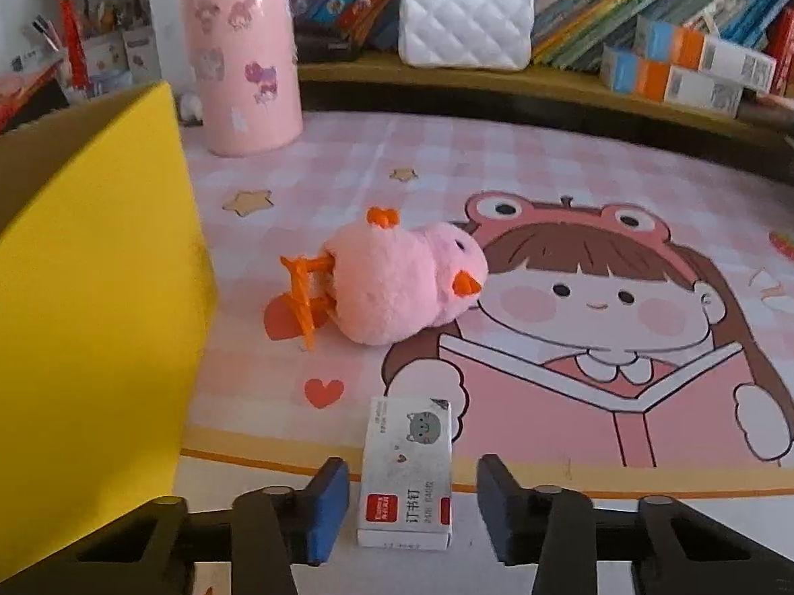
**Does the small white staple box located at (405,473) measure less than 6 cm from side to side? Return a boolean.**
true

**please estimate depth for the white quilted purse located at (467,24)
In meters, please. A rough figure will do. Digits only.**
0.39

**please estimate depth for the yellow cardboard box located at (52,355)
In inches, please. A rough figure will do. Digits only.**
4

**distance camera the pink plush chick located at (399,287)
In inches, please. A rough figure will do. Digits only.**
8

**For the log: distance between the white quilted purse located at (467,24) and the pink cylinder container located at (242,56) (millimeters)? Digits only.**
205

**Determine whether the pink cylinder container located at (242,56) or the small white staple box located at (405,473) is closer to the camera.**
small white staple box

